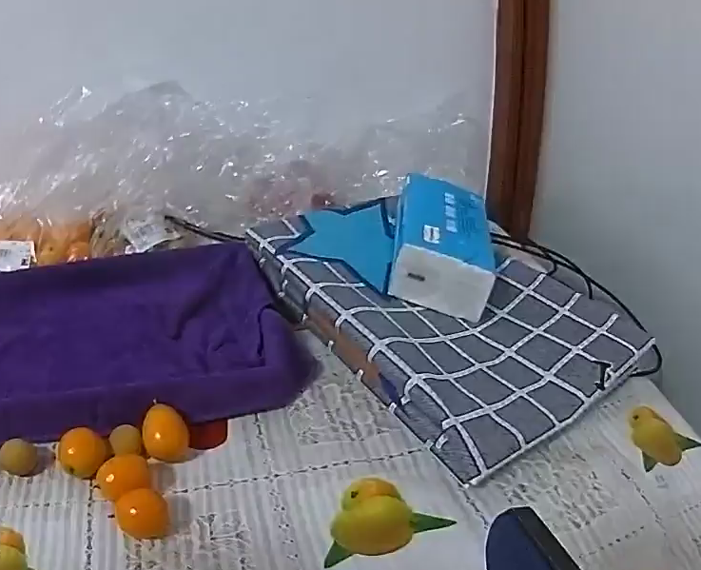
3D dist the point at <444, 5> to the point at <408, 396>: 21.4 in.
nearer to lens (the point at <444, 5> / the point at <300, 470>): The point at <300, 470>.
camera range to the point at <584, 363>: 17.8 in.
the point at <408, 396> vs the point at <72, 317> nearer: The point at <408, 396>.
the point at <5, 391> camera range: 16.3 in.
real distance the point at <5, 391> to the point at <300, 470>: 10.0 in.
